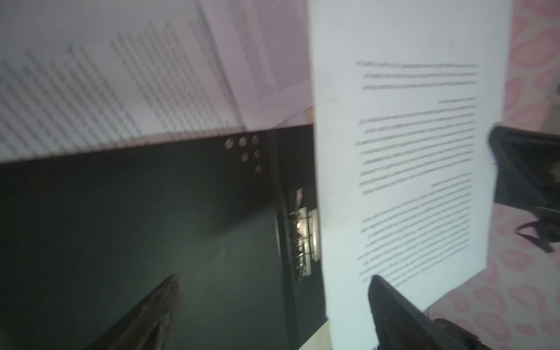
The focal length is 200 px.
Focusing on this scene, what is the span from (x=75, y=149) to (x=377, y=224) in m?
0.226

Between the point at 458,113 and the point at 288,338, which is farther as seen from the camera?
the point at 288,338

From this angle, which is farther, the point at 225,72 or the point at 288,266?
the point at 288,266

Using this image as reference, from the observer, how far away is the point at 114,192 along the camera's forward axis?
0.496 ft

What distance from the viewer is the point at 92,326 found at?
0.152 meters

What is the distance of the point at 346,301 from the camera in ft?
0.493

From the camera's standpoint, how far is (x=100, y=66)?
14.3 centimetres

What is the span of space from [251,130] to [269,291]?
0.190 metres

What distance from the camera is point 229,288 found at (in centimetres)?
21.7

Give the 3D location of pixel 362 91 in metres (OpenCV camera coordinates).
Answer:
(0.056, -0.048, 0.123)

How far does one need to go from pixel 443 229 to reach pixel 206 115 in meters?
0.240

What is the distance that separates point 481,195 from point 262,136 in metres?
0.225

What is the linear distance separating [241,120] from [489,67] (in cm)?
22.1

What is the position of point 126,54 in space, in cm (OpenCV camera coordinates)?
(-11.3, -8.7, 15.1)

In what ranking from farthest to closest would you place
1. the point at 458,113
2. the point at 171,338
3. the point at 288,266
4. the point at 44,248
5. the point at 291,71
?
the point at 288,266, the point at 291,71, the point at 458,113, the point at 44,248, the point at 171,338

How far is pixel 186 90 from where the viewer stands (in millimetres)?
178

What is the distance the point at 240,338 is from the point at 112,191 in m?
0.206

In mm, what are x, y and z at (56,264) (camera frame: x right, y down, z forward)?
(-152, 59, 137)

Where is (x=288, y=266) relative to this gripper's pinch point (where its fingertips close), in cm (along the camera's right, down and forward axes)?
(2.2, 6.7, 17.4)

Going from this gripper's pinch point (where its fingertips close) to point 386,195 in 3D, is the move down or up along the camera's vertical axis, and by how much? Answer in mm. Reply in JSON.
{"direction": "up", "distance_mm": 36}

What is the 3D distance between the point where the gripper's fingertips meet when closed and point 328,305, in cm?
7.7

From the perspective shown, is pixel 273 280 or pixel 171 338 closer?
pixel 171 338

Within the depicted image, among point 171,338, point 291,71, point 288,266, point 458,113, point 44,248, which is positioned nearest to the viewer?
point 171,338

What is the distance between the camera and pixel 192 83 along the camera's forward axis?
7.06 inches

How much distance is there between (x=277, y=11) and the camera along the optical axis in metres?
0.223

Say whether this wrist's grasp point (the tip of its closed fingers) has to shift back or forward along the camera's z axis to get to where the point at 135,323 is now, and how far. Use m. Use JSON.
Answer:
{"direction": "back", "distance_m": 0.028}

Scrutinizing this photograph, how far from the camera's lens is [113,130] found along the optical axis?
15.1 cm
